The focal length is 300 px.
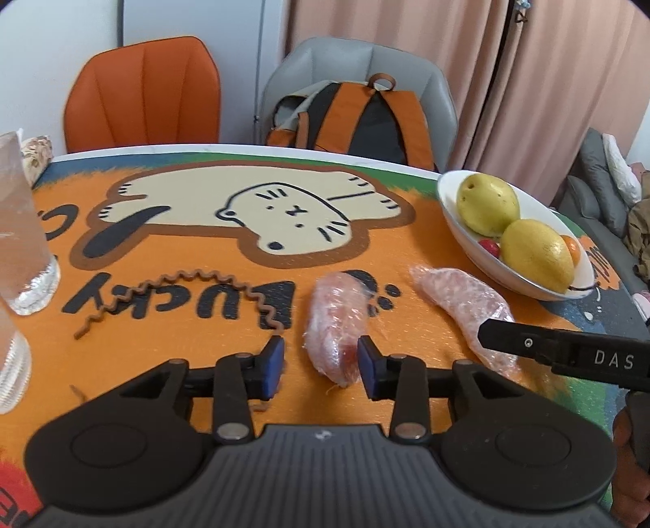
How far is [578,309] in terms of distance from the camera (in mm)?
241

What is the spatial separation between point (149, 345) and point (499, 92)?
1.651 meters

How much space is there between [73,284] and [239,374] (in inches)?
7.78

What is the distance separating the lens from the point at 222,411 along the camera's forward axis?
67 millimetres

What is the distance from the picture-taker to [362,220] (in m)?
0.283

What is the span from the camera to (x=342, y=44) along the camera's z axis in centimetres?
61.9

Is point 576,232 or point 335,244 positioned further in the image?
point 576,232

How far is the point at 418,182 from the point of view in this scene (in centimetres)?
36.3

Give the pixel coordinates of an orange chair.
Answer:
(142, 94)

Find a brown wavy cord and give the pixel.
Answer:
(182, 275)

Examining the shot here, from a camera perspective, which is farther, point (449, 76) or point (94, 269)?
point (449, 76)

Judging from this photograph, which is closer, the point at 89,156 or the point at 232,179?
the point at 232,179

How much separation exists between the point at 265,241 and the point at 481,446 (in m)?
0.219

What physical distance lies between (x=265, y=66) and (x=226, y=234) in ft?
2.593

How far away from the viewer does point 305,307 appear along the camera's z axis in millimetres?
203

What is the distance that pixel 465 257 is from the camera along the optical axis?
268 mm

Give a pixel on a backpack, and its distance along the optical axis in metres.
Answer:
(354, 118), 0.569 metres

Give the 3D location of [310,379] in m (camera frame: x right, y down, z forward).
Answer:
(-0.006, 0.063, 0.166)

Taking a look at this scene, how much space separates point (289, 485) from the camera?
4.4 centimetres

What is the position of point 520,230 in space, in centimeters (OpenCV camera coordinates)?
(17.5, -3.6, 22.3)
